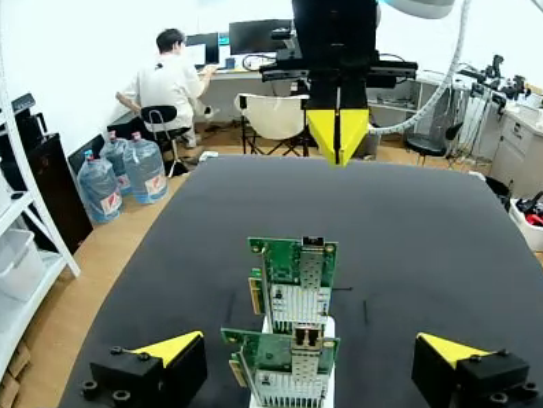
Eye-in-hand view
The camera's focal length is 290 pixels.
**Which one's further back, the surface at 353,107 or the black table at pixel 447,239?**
the black table at pixel 447,239

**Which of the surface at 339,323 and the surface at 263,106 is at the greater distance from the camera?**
the surface at 263,106

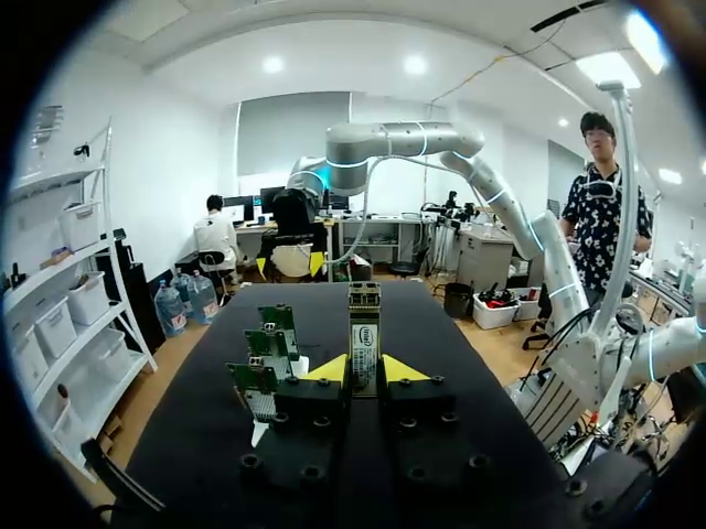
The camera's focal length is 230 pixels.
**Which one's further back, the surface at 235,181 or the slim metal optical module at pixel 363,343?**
the surface at 235,181

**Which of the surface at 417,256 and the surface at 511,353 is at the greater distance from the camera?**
the surface at 417,256

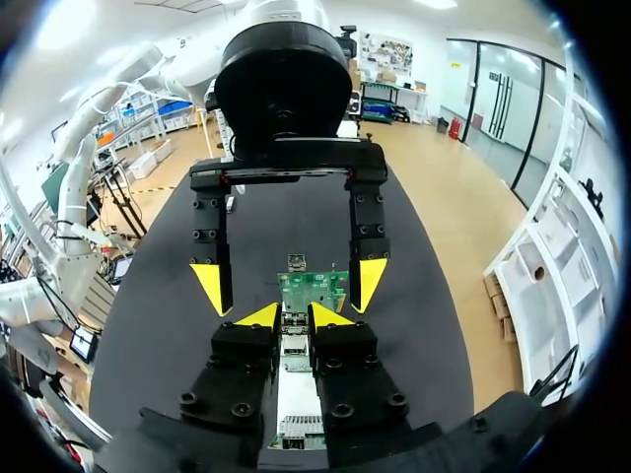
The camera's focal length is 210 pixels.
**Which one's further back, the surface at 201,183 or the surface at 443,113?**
the surface at 443,113

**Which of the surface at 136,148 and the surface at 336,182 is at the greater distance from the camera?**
the surface at 136,148

